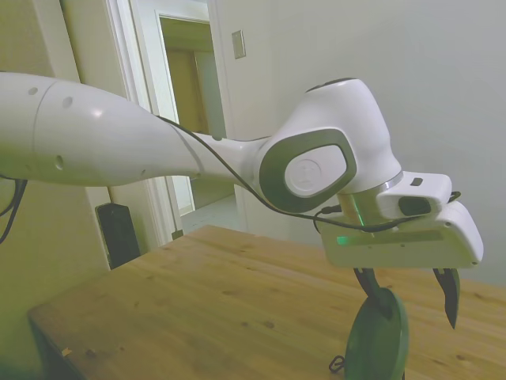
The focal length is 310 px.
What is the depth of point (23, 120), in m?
0.286
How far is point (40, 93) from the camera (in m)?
0.295
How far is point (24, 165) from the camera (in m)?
0.304
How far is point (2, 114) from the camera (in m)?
0.284
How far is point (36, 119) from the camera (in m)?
0.288
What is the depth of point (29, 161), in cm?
29.9
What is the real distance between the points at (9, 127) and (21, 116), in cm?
1.5
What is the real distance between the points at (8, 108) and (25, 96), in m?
0.018
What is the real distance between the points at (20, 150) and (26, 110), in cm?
3.8
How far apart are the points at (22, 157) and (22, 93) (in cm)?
5.9
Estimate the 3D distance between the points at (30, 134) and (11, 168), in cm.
4.9
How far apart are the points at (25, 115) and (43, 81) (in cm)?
4.2
